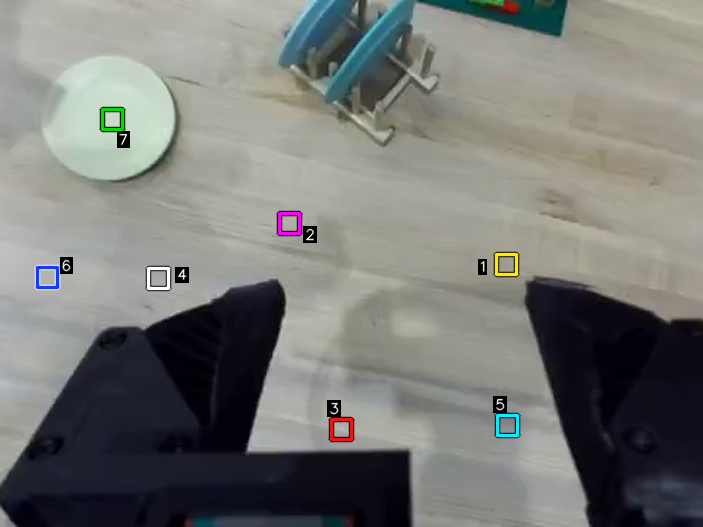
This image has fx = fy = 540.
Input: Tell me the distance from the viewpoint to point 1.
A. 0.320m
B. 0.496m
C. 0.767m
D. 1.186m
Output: B. 0.496m
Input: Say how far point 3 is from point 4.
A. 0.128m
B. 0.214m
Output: B. 0.214m
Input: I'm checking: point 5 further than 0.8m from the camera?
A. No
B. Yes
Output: A. No
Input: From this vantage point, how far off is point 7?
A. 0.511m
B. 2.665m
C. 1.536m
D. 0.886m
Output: A. 0.511m
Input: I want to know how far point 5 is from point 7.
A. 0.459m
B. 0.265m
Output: A. 0.459m
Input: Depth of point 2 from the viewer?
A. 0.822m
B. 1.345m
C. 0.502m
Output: C. 0.502m
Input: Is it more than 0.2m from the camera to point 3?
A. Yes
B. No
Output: A. Yes
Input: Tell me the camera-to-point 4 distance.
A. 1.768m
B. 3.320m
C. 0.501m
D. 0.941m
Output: C. 0.501m
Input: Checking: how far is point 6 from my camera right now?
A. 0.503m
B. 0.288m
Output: A. 0.503m
